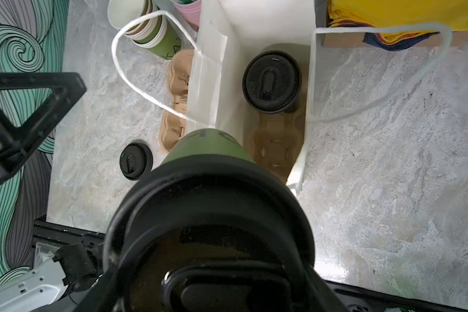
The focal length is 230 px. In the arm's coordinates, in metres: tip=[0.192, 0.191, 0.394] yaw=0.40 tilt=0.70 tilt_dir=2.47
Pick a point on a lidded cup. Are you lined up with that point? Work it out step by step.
Lidded cup: at (272, 82)
Going straight down, the gripper lands at: (206, 269)
Gap right in the image ≈ 0.007 m
Gap up in the image ≈ 0.162 m
Image right, in the arm's axes = (cos(yaw), sin(yaw)) = (cos(0.40), sin(0.40)) = (0.921, 0.389)
Image up, in the arm's axes = (-sin(yaw), cos(yaw)) = (-0.389, 0.921)
Move = gap right · image right + gap up · image up = 0.007 · (0.921, 0.389) + 0.162 · (-0.389, 0.921) = (-0.057, 0.152) m
Target = tip + move = (0.192, 0.191) + (-0.057, 0.152) = (0.135, 0.343) m
Distance to move = √((-0.057)² + 0.152²) = 0.162 m
Lined up (within 0.02 m)? 0.162 ≥ 0.02, so no
